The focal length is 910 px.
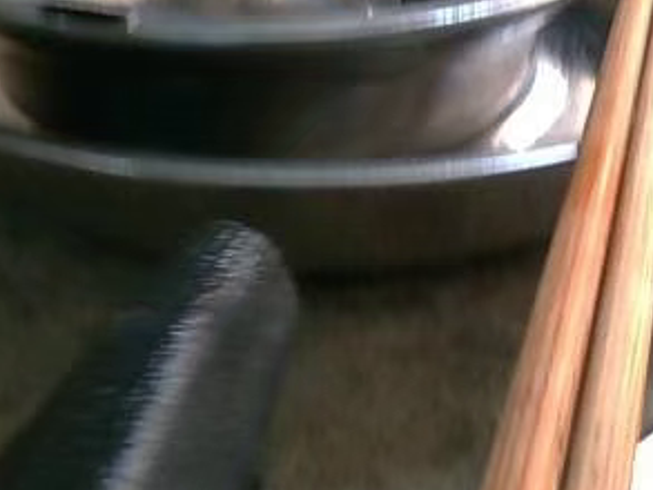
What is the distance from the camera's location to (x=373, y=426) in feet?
0.41

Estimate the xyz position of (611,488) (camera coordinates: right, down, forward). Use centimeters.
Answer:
(2.3, 1.9, 7.1)

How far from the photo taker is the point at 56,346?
140 millimetres

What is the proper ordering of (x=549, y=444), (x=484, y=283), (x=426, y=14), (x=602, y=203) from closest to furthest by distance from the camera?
(x=549, y=444) < (x=602, y=203) < (x=426, y=14) < (x=484, y=283)

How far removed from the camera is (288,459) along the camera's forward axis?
0.401ft

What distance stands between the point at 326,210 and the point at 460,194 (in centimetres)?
1.8

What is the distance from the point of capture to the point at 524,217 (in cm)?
13.5

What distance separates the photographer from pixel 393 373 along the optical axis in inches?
5.26

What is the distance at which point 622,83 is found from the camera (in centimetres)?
12.2

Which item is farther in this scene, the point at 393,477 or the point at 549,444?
the point at 393,477

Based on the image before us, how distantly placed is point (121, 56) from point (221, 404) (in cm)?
6.6

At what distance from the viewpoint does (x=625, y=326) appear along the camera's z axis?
8.5 cm

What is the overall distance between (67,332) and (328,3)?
10.2cm

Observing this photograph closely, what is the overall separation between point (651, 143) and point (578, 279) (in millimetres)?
30

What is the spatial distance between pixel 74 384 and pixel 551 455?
0.04m

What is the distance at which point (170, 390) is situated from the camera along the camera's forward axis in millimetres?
71

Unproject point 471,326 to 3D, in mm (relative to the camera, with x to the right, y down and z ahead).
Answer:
(23, 13, 140)

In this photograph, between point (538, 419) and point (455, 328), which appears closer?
point (538, 419)

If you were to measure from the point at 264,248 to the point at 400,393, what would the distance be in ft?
0.14

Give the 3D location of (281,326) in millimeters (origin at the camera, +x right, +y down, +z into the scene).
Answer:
(-4, 8, 96)

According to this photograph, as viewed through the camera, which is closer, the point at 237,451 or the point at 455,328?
the point at 237,451

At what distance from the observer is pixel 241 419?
8.2 centimetres

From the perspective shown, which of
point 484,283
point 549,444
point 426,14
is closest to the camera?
point 549,444
